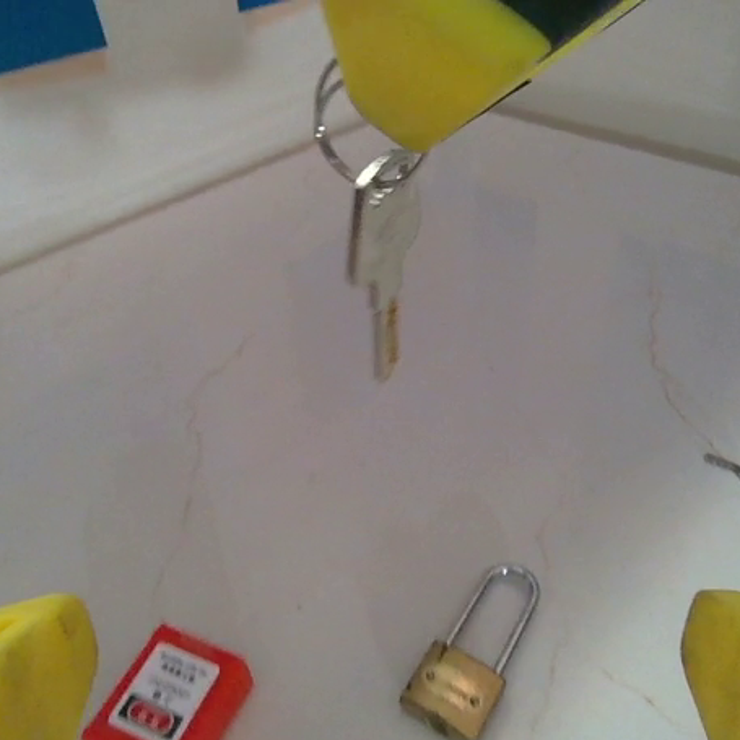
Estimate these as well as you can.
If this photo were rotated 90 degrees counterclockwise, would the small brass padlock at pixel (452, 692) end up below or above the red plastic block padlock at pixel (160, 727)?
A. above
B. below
A. above
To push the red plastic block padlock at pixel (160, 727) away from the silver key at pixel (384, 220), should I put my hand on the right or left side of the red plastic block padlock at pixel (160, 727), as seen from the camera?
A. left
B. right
B. right
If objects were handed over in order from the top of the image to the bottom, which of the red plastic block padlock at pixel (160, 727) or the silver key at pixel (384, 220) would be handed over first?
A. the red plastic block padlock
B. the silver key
B. the silver key
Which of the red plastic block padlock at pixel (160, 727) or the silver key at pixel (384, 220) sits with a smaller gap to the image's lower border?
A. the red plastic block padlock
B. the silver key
A. the red plastic block padlock
